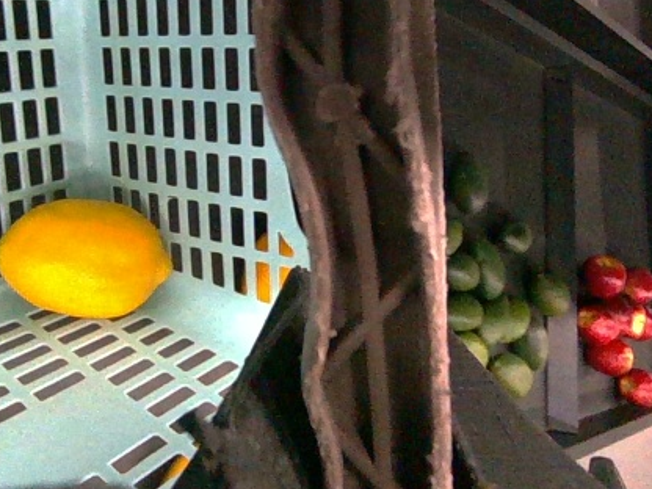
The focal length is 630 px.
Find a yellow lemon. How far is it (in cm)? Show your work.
Pixel: (85, 259)
Endpoints: (83, 199), (83, 315)
Size in the image = 315 - 199 = 116 px
Actual size ≈ 5.9 cm
Distance from the camera = focal length × actual size / size in the image = 630 × 5.9 / 116 = 32.0 cm
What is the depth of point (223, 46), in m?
0.294
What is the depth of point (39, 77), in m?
0.338
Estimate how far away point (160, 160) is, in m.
0.336
